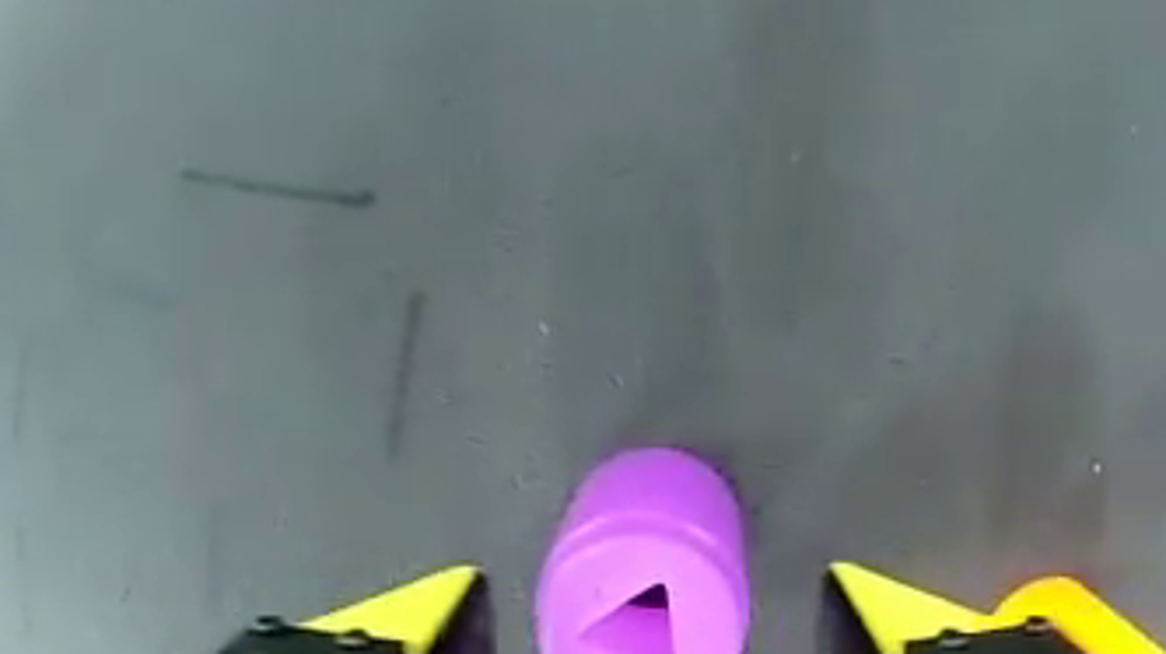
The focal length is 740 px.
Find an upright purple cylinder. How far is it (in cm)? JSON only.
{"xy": [639, 585], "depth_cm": 10.0}
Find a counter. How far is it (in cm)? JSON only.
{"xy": [653, 26], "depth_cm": 14.6}
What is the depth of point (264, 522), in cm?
14.8
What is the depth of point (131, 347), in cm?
15.0
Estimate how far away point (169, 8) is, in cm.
15.1
